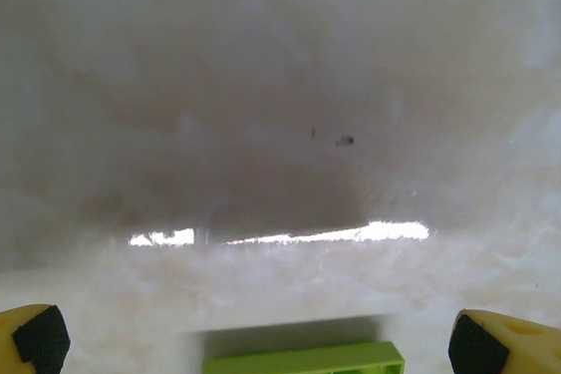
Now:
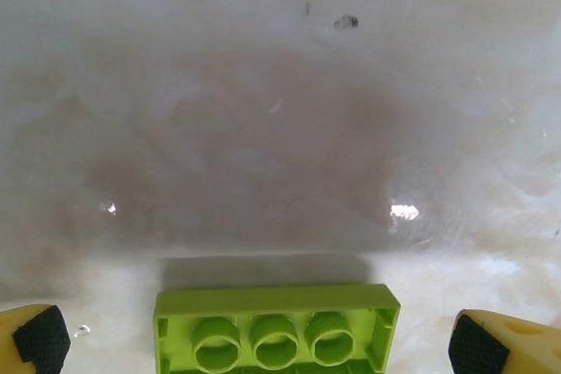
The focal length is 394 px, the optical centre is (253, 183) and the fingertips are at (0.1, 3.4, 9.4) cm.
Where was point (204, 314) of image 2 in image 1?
out of view
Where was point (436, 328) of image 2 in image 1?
[439, 372]
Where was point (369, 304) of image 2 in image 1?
[378, 362]
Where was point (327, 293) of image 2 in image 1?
[342, 354]
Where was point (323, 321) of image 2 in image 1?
out of view
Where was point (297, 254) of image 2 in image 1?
[315, 321]
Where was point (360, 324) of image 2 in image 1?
out of view
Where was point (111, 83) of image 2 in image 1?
[160, 201]
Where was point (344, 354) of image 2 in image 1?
out of view
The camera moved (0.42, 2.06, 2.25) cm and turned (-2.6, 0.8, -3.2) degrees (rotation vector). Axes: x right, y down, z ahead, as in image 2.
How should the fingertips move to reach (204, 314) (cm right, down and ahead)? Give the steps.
In image 1: out of view, so can't triangulate
Depth by eye ≈ 9.8 cm
Right of the camera = (x - centre x) · depth / focal length = (204 - 253) · 9.8 / 394 = -1.2 cm
Down from the camera = (y - centre y) · depth / focal length = (314 - 183) · 9.8 / 394 = 3.3 cm
Offset = (right, down, depth) - fingertips = (-1.2, 3.3, 9.8) - (0.1, 3.4, 9.4) = (-1.3, -0.1, 0.4) cm
If I closed now, would that point be between the fingertips? yes
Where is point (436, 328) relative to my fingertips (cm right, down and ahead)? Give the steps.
In image 1: (439, 372)
Lens distortion: small
Corrected for the turn = (439, 372) rotated by (2.6, -0.8, 3.2) degrees = (419, 359)
Disparity in y = 359 - 328 = 31 px
Pixels from centre = 359 - 183 = 176 px
Depth = (focal length · move down - pixels from centre · move ahead) / disparity = (394 · 2.06 - 176 · 2.25) / 31 = (811.64 - 396) / 31 = 415.64 / 31 = 13.4 cm
Right of the camera = (x - centre x) · depth / focal length = (436 - 253) · 13.4 / 394 = 6.2 cm
Down from the camera = (y - centre y) · depth / focal length = (328 - 183) · 13.4 / 394 = 4.9 cm
Offset = (right, down, depth) - fingertips = (6.2, 4.9, 13.4) - (0.1, 3.4, 9.4) = (6.1, 1.5, 4.0) cm
If I closed now, would that point be between the fingertips? no
